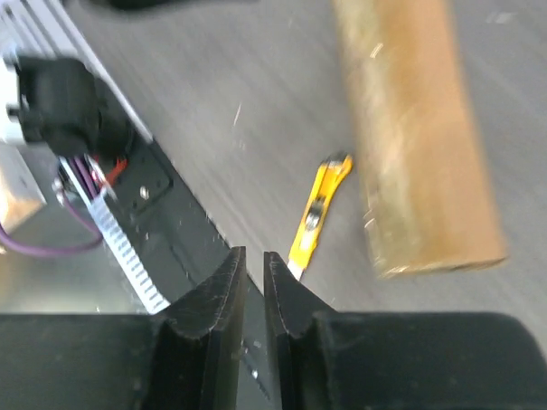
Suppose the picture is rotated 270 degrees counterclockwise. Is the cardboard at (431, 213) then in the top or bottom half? Bottom.
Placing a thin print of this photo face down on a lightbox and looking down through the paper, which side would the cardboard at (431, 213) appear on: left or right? Left.
